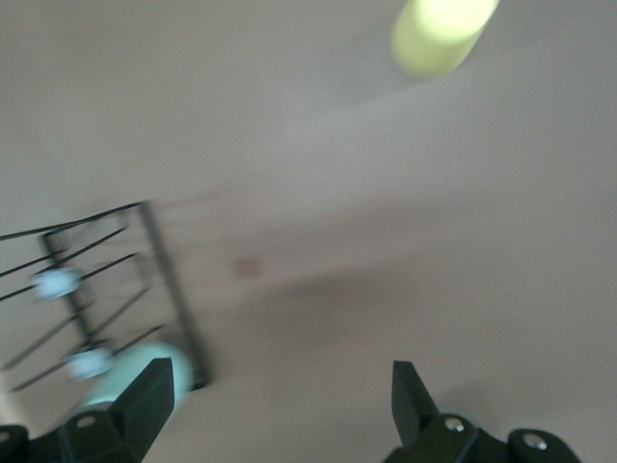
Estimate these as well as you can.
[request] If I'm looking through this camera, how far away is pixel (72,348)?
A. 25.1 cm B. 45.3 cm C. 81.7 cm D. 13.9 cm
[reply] B
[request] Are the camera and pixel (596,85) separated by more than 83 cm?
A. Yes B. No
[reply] B
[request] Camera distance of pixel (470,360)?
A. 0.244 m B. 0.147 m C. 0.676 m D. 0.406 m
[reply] D
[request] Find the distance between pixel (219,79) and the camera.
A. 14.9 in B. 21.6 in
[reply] A
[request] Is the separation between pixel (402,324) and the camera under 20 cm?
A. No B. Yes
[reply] A
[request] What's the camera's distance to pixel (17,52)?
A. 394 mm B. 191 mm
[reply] A
